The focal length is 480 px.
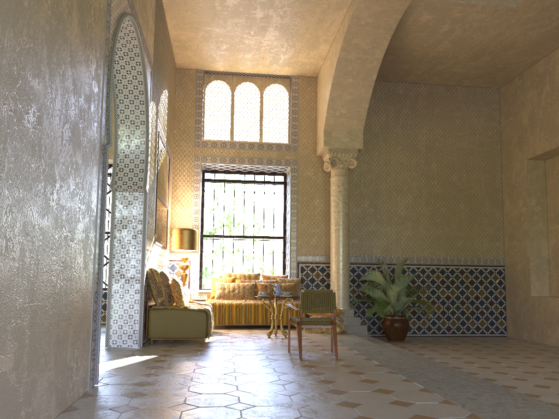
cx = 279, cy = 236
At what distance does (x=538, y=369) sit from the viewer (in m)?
9.76

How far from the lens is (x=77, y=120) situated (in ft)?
16.9

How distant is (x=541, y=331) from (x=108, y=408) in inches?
513

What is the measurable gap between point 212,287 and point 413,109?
346 inches

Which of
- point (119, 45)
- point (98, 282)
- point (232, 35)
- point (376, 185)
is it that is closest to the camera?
point (98, 282)

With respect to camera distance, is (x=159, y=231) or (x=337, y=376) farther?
(x=159, y=231)

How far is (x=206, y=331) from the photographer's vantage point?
33.1 feet

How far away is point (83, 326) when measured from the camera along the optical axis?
18.3 feet

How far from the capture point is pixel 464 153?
634 inches

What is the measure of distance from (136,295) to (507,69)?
12948 mm

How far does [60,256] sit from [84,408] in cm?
164

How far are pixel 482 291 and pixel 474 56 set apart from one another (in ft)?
23.9

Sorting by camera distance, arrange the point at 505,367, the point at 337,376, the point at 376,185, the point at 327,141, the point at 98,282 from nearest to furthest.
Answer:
the point at 98,282
the point at 337,376
the point at 505,367
the point at 327,141
the point at 376,185

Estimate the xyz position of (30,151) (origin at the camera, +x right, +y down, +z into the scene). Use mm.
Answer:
(-2020, -692, 3926)

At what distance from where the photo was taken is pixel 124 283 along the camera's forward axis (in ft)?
31.5

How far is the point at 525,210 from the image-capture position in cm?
1488

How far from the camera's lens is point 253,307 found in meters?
13.5

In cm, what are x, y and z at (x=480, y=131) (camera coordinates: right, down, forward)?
(676, -352, 1624)

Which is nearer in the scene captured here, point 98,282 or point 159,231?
point 98,282

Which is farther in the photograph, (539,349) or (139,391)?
(539,349)

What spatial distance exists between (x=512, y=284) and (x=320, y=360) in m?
9.86

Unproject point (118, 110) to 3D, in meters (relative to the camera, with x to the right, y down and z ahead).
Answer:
(-3.22, -2.53, 9.69)

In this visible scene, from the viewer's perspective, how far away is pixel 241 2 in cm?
1157
